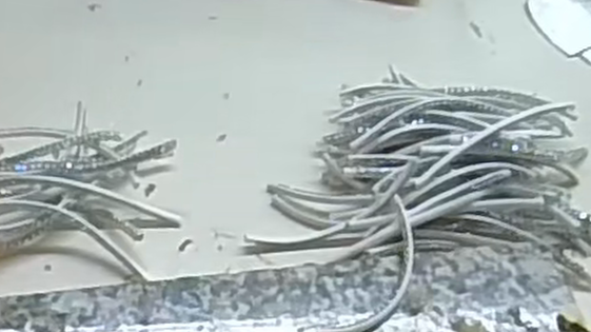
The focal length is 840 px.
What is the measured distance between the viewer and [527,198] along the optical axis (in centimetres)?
51.9

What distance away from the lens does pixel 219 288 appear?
0.452 m

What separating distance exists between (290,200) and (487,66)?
8.08 inches

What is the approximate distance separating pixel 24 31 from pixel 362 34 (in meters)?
0.253

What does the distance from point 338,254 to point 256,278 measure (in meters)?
0.059

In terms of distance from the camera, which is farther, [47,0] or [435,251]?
[47,0]

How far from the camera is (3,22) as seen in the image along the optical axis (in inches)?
23.84

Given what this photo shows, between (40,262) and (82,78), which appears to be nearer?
(40,262)

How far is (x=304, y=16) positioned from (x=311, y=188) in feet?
0.566

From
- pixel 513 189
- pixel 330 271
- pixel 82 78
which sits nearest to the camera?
pixel 330 271

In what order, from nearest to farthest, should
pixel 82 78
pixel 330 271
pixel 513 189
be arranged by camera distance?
pixel 330 271, pixel 513 189, pixel 82 78

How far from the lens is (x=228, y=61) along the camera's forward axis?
1.990 ft

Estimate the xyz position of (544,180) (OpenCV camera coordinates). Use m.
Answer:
(0.154, 0.009, 0.532)

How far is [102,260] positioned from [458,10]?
1.161 ft

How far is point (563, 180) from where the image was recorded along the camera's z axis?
1.819 feet

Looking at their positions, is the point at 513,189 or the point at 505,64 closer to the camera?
the point at 513,189

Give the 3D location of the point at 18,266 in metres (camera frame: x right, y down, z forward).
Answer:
(-0.158, 0.057, 0.476)

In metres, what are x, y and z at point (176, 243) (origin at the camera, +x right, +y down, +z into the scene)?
(-0.070, 0.046, 0.496)

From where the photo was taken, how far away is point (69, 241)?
0.491 m

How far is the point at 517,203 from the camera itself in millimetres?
519

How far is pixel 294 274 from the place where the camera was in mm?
462

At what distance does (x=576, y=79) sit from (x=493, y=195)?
161 mm

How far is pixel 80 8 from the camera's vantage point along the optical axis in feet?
2.073
